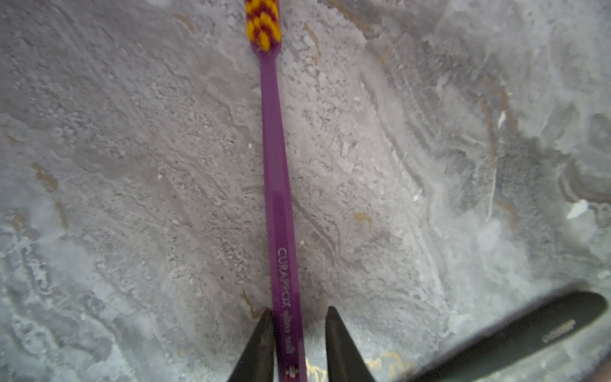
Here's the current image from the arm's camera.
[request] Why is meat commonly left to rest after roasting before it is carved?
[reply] Resting allows the juices to redistribute, so that less liquid is lost when the meat is carved.
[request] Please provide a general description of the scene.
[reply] A purple toothbrush lies lengthwise across a mottled surface, with its bristles near the top edge of the view. Two dark gripper tips appear at the bottom edge, on either side of the handle. A dark, elongated object with a rounded end lies in the lower right corner.
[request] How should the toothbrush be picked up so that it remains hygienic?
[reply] It should be grasped by its slender handle, without touching the bristles.
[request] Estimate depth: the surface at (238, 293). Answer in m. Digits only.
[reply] 0.09
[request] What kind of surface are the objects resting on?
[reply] The objects are resting on a grey, stone-like surface with marbled veining and small brownish patches.
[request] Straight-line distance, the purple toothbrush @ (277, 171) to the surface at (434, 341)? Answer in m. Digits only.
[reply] 0.11
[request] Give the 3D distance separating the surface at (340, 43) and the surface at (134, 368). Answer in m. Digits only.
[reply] 0.16
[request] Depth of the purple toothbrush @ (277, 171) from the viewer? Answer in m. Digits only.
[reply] 0.09
